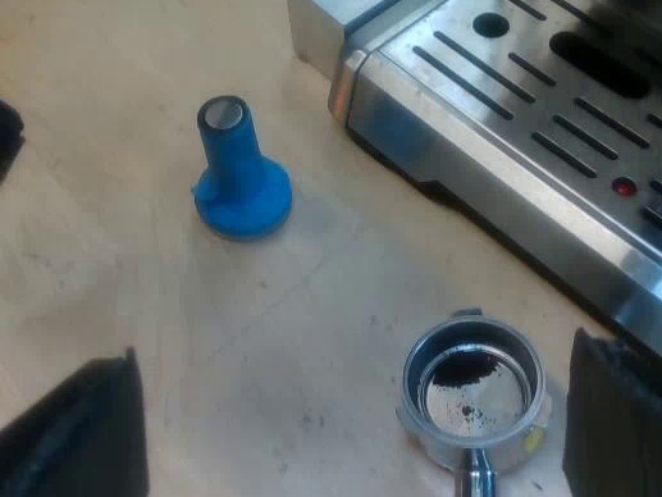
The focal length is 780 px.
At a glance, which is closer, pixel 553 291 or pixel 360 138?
pixel 553 291

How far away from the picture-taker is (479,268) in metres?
0.397

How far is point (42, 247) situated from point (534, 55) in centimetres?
27.4

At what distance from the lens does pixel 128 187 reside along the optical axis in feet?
1.435

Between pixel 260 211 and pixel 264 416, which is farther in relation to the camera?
pixel 260 211

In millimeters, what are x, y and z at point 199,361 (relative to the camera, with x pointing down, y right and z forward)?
(54, -63, 377)

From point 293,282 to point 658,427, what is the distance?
1.040 ft

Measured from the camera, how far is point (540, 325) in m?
0.377

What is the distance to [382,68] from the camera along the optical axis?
40.0cm

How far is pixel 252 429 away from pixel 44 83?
262 mm

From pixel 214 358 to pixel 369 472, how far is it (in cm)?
9.2

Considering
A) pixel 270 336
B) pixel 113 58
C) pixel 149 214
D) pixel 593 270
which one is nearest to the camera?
pixel 593 270

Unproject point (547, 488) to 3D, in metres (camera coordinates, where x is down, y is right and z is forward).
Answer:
(0.103, 0.093, 0.335)

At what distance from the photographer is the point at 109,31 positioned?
50.7 cm

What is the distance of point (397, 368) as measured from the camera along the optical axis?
37.0cm

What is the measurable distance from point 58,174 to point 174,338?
129mm

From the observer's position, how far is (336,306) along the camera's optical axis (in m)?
0.390

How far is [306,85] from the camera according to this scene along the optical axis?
47.3cm

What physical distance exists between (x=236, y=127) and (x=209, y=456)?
5.90 inches

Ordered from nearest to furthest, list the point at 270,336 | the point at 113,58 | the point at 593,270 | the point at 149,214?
the point at 593,270, the point at 270,336, the point at 149,214, the point at 113,58

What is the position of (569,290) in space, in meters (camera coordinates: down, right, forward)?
(0.021, 0.118, 0.386)

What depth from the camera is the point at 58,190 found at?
0.439 metres

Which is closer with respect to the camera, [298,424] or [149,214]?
[298,424]
